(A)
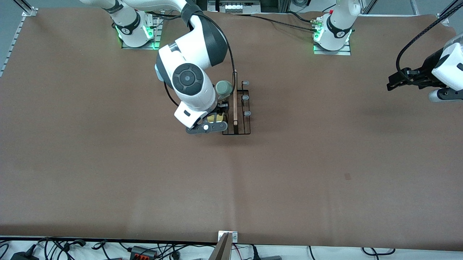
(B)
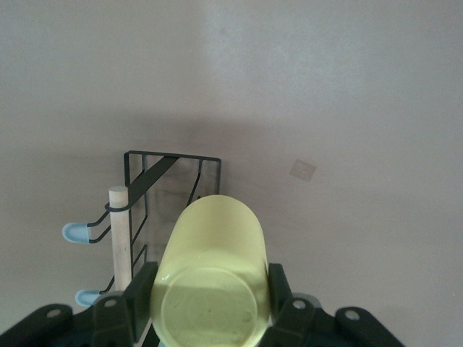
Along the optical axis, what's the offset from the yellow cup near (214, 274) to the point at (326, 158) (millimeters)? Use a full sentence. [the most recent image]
Behind the yellow cup near (214, 274), at a greater camera distance, sits the point at (326, 158), by 237 millimeters.
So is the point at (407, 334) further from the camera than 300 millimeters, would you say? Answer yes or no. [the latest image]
Yes
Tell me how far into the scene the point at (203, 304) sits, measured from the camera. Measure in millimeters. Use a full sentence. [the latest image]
Measured from the camera, the point at (203, 304) is 131 millimeters away.
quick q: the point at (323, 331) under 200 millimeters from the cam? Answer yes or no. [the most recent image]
Yes
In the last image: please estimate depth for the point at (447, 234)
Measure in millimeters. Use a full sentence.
The camera is separated from the point at (447, 234) by 387 millimeters.
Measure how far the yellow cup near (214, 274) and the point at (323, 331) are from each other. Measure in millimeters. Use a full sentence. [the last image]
Going straight from the yellow cup near (214, 274) to the point at (323, 331) covers 51 millimeters.
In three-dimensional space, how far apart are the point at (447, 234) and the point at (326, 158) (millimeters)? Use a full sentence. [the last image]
The point at (447, 234) and the point at (326, 158) are 207 millimeters apart.
